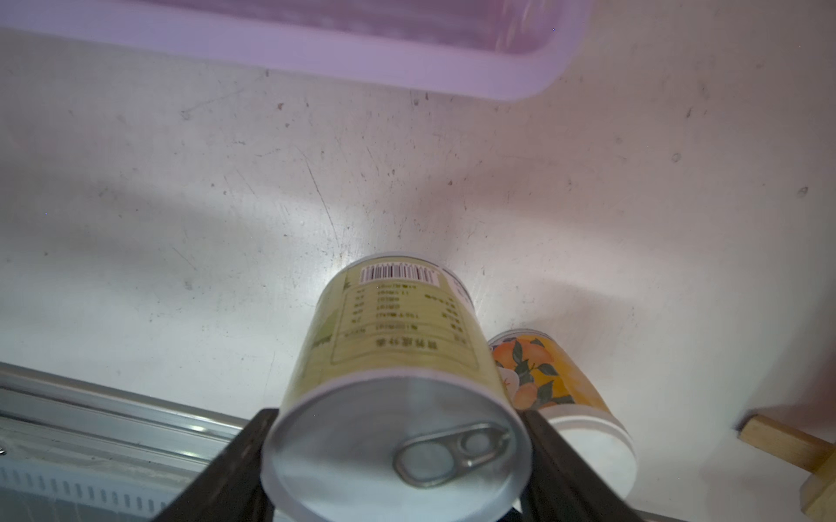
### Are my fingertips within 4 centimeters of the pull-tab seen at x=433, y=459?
Yes

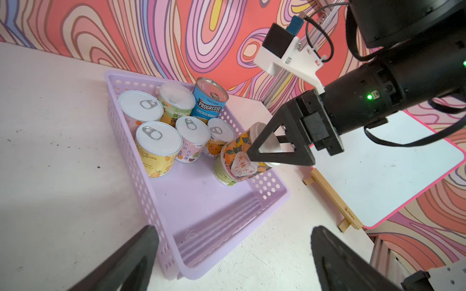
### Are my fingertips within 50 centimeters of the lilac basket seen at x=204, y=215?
Yes

